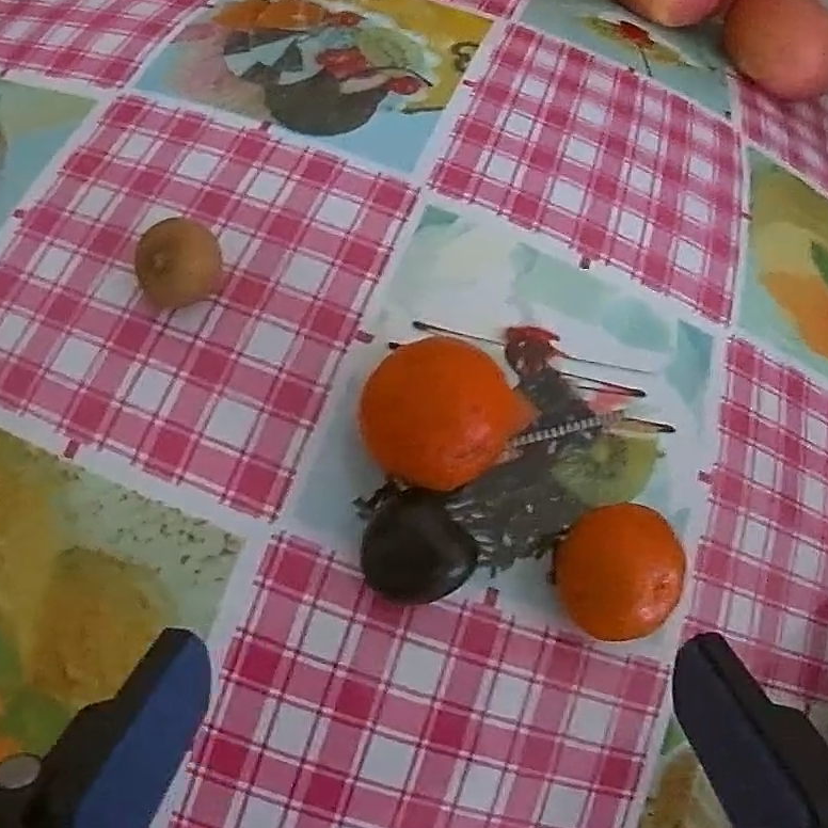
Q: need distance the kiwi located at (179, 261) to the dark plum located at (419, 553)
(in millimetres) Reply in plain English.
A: The actual distance between the kiwi located at (179, 261) and the dark plum located at (419, 553) is close to 99 mm.
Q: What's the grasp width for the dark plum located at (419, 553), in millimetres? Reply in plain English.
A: A gripper closing on the dark plum located at (419, 553) needs an opening of about 26 mm.
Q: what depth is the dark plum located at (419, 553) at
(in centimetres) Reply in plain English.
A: From the viewpoint of this photo, the dark plum located at (419, 553) is 15.5 cm away.
